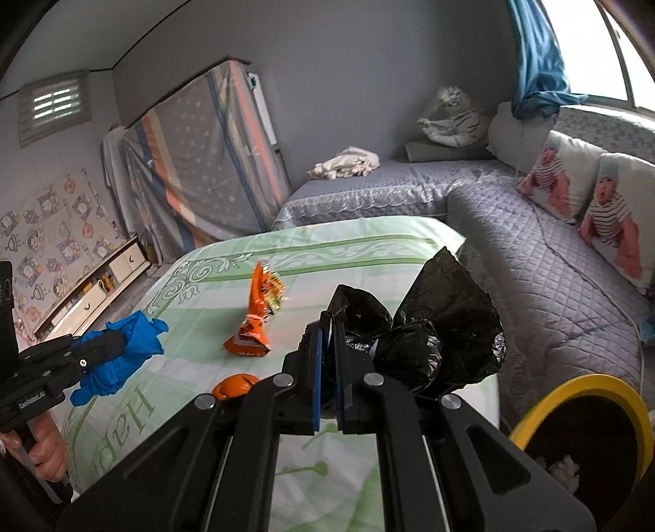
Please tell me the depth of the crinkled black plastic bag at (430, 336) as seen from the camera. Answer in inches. Maybe 4.1in.
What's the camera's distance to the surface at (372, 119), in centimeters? Around 182.1cm.
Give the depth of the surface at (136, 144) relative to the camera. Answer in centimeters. 174.6cm, roughly.
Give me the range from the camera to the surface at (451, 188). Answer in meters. Estimated at 1.119m.
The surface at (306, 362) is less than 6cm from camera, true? No.
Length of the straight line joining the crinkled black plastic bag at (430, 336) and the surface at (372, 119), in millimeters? ~2151mm
